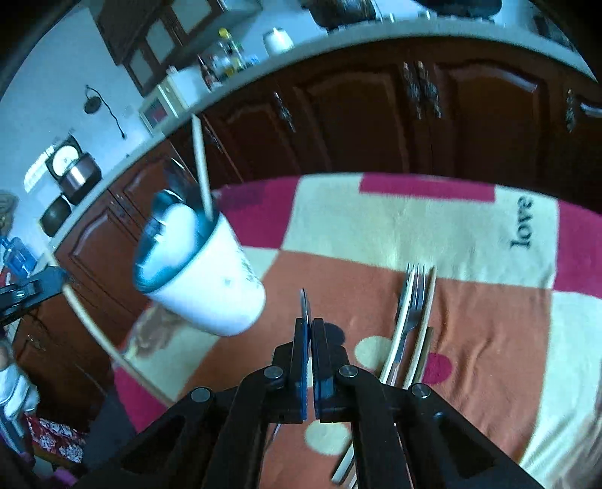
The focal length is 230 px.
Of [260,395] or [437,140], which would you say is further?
[437,140]

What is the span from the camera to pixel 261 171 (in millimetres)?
893

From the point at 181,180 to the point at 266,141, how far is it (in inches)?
25.51

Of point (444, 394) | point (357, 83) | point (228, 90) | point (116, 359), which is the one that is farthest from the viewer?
point (228, 90)

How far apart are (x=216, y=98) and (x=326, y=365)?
913 millimetres

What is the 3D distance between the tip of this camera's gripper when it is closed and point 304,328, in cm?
2.0

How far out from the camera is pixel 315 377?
0.260 ft

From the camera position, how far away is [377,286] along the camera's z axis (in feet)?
0.735

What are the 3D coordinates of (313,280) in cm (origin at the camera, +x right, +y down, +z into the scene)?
(1.2, 1.5, 26.1)

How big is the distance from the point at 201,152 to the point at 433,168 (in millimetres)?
607

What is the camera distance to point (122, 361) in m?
0.120

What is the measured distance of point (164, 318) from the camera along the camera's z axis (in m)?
0.327

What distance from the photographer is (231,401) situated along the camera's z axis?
69 mm

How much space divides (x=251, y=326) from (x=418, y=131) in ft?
1.946

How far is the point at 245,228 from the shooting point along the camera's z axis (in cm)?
36.8

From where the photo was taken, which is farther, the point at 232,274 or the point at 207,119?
the point at 207,119

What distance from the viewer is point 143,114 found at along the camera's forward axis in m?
1.063

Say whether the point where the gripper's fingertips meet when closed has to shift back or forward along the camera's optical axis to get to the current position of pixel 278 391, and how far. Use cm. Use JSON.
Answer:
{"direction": "back", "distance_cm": 5.6}

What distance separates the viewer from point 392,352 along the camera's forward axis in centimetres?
16.8

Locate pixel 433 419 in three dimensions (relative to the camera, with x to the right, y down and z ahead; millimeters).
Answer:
(39, 46, 51)

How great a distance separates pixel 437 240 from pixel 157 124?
171.0 cm

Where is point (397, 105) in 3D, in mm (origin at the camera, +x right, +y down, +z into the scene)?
(238, -408, 446)

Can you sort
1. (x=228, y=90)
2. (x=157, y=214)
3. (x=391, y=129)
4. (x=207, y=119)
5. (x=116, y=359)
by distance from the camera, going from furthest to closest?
1. (x=207, y=119)
2. (x=228, y=90)
3. (x=391, y=129)
4. (x=157, y=214)
5. (x=116, y=359)

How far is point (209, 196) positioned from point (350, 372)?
193 millimetres

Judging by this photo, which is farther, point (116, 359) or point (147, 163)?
point (147, 163)

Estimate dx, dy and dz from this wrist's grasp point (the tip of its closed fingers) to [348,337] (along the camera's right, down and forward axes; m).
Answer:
(0.041, 0.027, 0.074)

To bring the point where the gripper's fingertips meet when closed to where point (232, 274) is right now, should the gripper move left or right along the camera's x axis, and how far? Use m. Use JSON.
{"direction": "left", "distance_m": 0.068}
